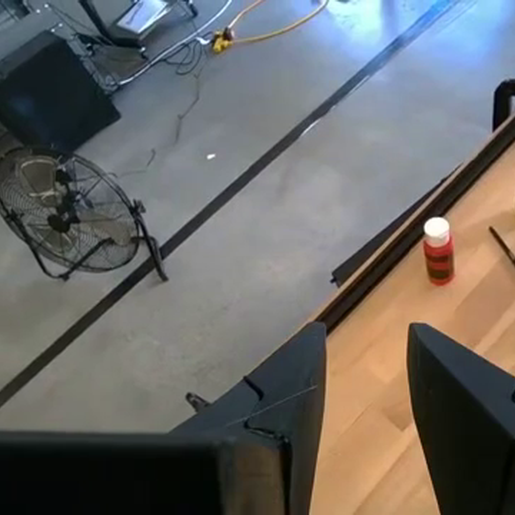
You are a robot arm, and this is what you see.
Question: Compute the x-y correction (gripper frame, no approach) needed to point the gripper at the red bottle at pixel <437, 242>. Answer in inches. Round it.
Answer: Right: 5 inches; down: 4 inches.

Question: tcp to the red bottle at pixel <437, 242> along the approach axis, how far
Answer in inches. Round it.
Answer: 16 inches.

